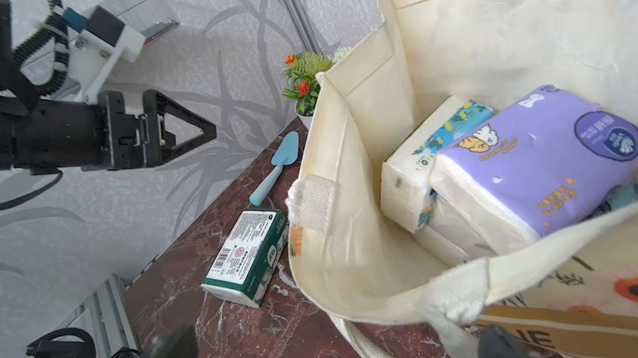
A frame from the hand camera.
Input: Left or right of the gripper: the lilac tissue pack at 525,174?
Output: right
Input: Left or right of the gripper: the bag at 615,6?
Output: right
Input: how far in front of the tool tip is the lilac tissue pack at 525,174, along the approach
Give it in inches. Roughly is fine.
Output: approximately 5 in
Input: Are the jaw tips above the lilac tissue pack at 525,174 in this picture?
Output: no
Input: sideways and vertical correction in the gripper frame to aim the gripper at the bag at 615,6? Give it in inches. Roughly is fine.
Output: right 8 in / up 4 in
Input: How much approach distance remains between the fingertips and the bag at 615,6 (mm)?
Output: approximately 193 mm
